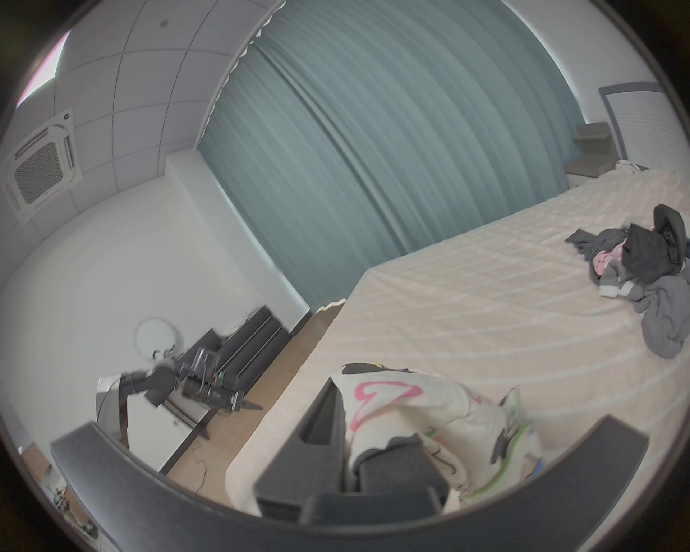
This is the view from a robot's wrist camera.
**Question:** How far back from the lens is the point at (x=252, y=347), in m?
**Answer:** 1.89 m.

**Question:** how far away is the point at (x=383, y=256) from the camera in this shot
(in m)
**Answer:** 1.58 m.

**Question:** the depth at the point at (x=285, y=159), in m?
**Answer:** 1.47 m.

**Question:** Estimate depth: the point at (x=501, y=309). (in m)
**Answer:** 0.42 m.

**Question:** depth of the point at (x=295, y=136)
(in m)
**Answer:** 1.31 m.

